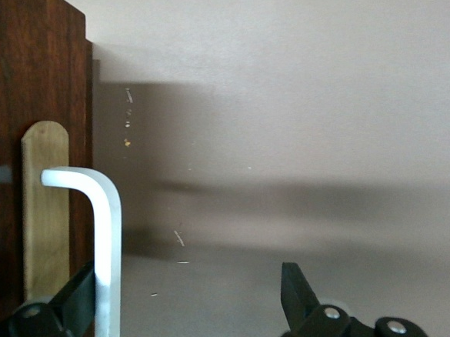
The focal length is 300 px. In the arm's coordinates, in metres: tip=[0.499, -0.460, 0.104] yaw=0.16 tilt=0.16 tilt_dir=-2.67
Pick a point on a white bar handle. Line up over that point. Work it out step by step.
White bar handle: pixel (107, 253)
Spot straight below the gripper: (220, 205)
Offset right in the picture ≈ -0.032 m
Offset up in the picture ≈ 0.023 m (as if seen from straight overhead; perspective puts the point's pixel below the landing spot)
Picture right, in the arm's axes = (cos(yaw), sin(yaw)) = (cos(0.16), sin(0.16)) = (0.987, 0.159)
Picture up, in the arm's axes = (-sin(yaw), cos(yaw)) = (-0.159, 0.987)
Move = offset right * picture right + offset up * picture up = -0.032 * (0.987, 0.159) + 0.023 * (-0.159, 0.987) = (-0.035, 0.018) m
Goal = tip + move = (0.499, -0.460) + (-0.035, 0.018) = (0.464, -0.442) m
Distance to move = sqrt((-0.035)^2 + 0.018^2) = 0.039 m
Already lined up (within 0.02 m)? 0.039 >= 0.02, so no
